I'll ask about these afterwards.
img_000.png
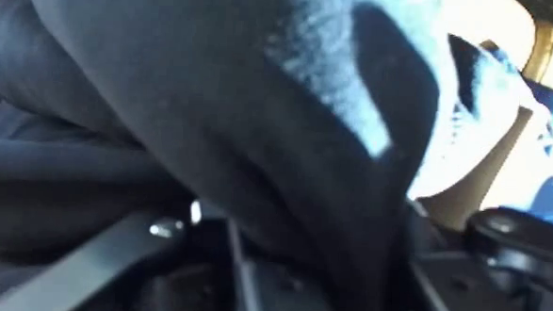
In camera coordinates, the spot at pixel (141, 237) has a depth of 11.7 cm.
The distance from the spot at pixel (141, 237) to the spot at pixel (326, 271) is 3.1 cm.
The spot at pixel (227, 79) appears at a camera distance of 11.0 cm.
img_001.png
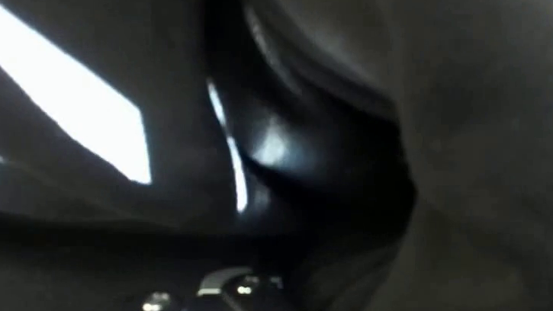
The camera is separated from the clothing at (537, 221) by 8.0 cm.
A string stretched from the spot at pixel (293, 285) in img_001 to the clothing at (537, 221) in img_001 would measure 6.7 cm.
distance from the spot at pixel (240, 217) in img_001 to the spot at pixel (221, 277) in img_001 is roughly 1.6 cm
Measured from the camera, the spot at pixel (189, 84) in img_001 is 13.3 cm away.
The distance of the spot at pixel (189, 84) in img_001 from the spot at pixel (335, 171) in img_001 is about 4.0 cm.
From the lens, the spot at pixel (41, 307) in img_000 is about 9.7 cm away.
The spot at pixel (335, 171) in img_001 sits 13.2 cm from the camera.
